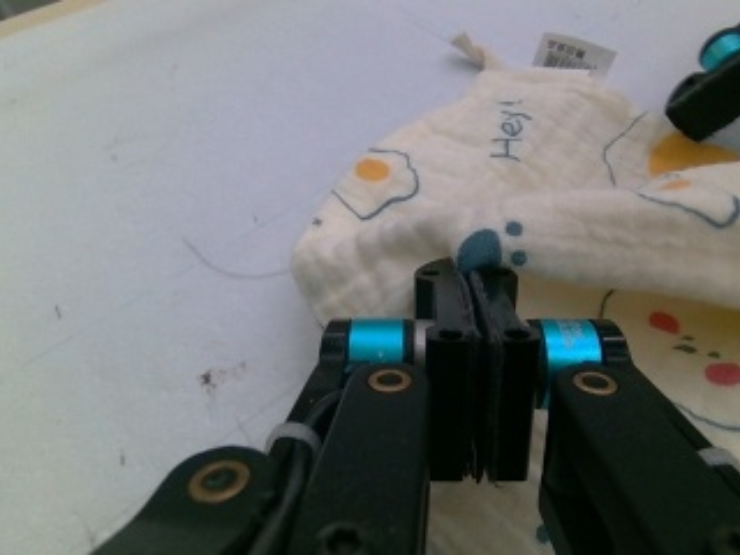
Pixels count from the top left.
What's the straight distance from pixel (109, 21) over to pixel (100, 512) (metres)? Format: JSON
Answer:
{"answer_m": 0.252}
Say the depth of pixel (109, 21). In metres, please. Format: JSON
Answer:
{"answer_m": 0.274}
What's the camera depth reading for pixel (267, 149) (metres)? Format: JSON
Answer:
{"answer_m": 0.198}
